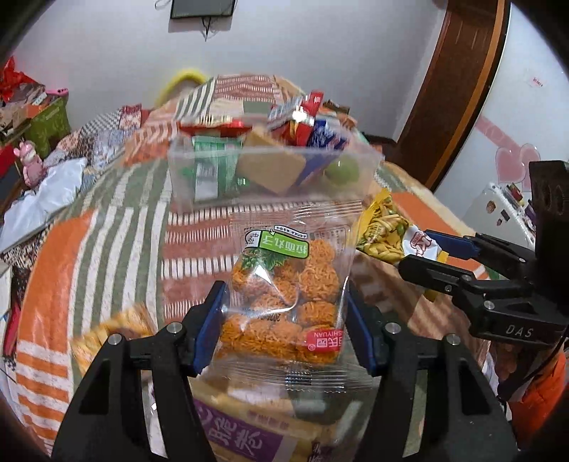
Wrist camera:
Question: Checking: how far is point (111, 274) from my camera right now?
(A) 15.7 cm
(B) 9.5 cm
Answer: A

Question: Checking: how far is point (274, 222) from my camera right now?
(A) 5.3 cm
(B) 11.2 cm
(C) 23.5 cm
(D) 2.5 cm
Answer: C

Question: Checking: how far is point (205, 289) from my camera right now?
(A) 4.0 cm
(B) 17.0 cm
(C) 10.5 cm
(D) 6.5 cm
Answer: B

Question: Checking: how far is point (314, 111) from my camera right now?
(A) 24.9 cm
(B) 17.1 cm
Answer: A

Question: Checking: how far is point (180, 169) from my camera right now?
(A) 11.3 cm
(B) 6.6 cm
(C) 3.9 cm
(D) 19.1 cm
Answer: D

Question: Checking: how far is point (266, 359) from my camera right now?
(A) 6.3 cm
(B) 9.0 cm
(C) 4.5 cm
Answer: B

